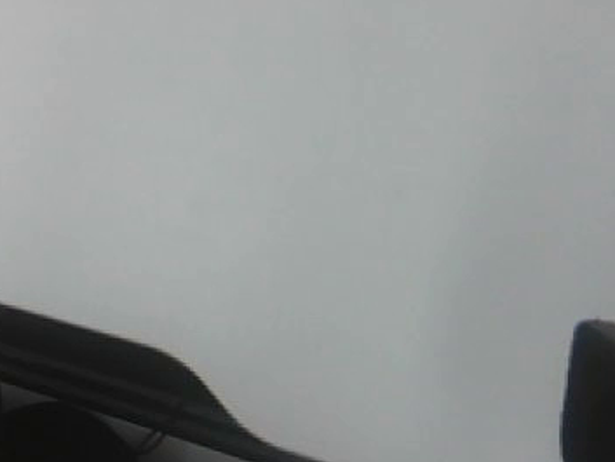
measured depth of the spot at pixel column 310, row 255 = 358 millimeters.
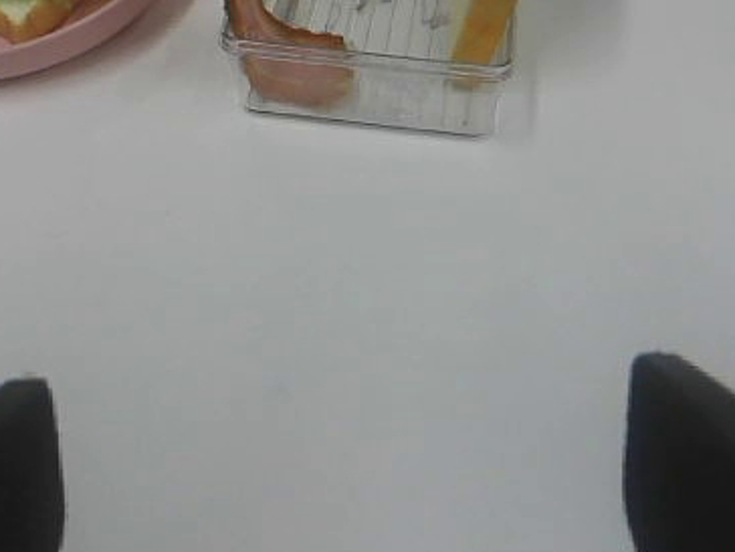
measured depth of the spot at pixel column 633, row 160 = 469 millimeters.
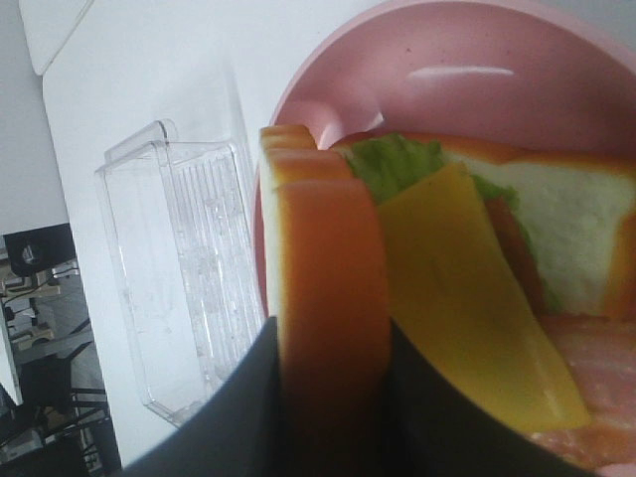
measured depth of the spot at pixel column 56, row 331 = 3738 millimeters.
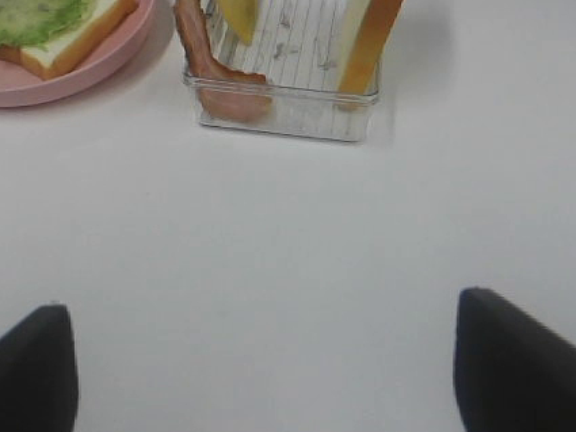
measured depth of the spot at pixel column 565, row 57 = 537 millimeters.
